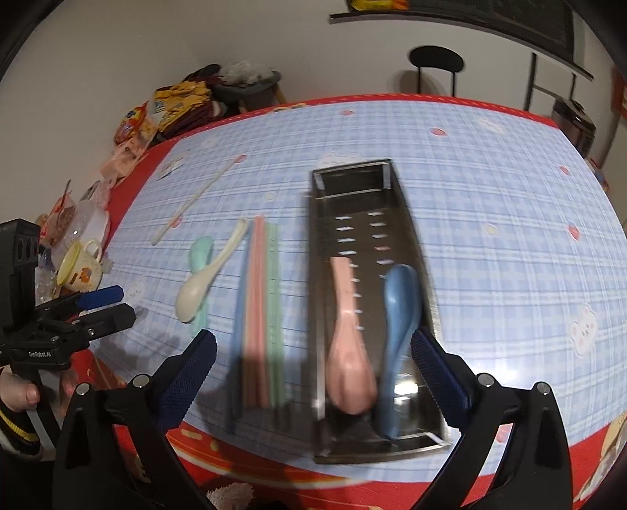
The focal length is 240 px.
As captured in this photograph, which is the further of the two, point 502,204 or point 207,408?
point 502,204

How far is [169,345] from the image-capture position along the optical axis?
0.802ft

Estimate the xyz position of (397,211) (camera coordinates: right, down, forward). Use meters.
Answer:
(0.091, -0.052, 0.240)

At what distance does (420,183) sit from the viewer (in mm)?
276

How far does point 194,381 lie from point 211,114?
95.4 centimetres

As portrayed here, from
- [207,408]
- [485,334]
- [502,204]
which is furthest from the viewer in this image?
[502,204]

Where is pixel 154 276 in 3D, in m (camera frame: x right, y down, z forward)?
(-0.238, 0.024, 0.309)

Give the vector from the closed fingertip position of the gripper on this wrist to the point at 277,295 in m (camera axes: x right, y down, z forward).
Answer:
(-0.036, -0.001, 0.112)

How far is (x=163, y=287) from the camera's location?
0.294 m

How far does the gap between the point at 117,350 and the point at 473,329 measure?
18.00 inches

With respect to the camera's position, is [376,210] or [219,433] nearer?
[219,433]

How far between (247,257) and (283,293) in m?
0.071

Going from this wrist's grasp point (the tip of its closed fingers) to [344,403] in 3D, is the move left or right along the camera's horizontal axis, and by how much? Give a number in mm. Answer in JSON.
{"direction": "right", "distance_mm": 23}

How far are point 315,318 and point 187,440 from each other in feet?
0.662

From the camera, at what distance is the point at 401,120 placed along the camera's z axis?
0.362 metres

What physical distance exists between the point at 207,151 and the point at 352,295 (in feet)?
1.548

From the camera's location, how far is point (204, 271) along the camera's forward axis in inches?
10.41

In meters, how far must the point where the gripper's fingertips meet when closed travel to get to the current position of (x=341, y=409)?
0.082

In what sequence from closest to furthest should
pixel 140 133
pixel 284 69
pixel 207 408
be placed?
pixel 207 408
pixel 140 133
pixel 284 69

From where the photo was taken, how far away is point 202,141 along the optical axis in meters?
0.517

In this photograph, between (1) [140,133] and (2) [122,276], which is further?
(1) [140,133]

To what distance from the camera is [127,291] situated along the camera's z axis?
31.3 cm

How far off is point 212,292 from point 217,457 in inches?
7.47

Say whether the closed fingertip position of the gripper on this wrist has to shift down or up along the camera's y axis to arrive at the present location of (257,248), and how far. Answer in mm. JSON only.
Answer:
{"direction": "up", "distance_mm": 51}

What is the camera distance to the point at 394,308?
0.200 meters

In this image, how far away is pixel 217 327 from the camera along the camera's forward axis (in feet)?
0.795

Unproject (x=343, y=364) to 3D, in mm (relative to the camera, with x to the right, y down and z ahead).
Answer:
(24, 81, 175)
